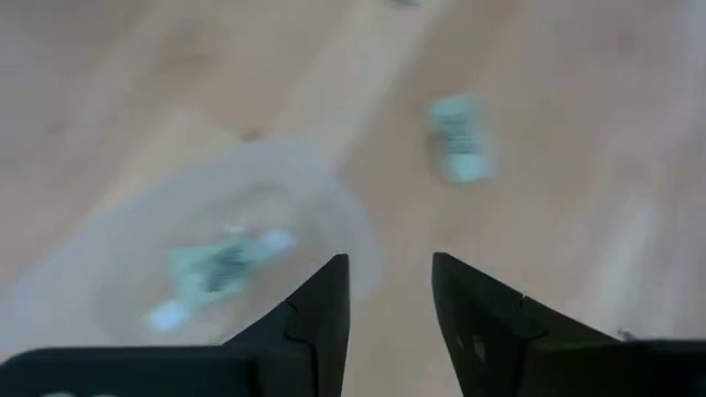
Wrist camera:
Which is nearer to the camera, would you say: the tub or the loose sachet?
(a) the tub
(b) the loose sachet
Answer: a
How far does the loose sachet extend at its longest?
(a) 3.2 cm
(b) 6.2 cm
Answer: b
Measure how far the loose sachet located at column 458, row 139 and the tub located at column 238, row 238 are from each other.
(a) 25.2 cm
(b) 15.9 cm
(c) 10.0 cm
(d) 6.3 cm
Answer: b
